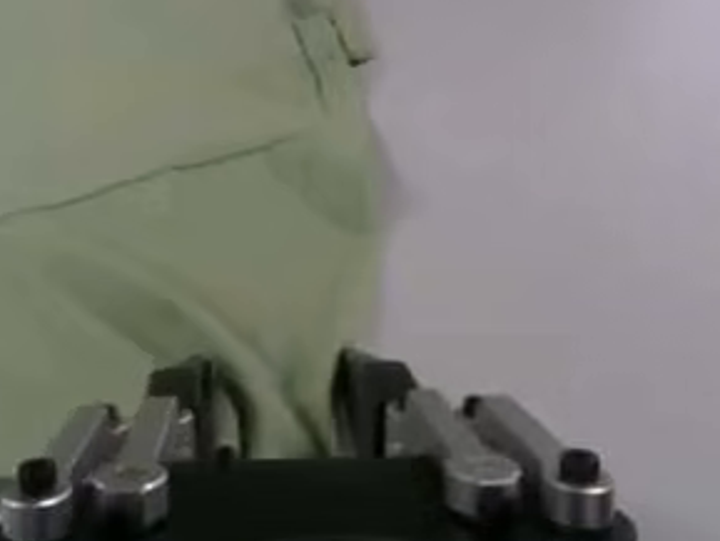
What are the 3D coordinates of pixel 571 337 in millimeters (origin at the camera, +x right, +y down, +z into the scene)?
(69, 22, 285)

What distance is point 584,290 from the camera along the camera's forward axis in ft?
0.995

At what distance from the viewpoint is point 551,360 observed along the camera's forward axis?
10.90 inches

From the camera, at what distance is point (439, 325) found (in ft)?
0.942

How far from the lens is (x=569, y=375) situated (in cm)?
27.3

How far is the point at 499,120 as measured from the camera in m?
0.384

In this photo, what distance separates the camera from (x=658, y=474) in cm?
24.8

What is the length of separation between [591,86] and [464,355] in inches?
7.60

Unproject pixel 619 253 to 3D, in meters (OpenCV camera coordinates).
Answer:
(0.094, -0.007, 0.319)

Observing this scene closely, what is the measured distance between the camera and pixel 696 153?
0.369m

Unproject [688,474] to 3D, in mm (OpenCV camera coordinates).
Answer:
(91, 56, 248)

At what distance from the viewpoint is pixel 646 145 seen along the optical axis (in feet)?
1.225

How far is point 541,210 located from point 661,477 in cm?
12.1

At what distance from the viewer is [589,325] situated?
11.43 inches
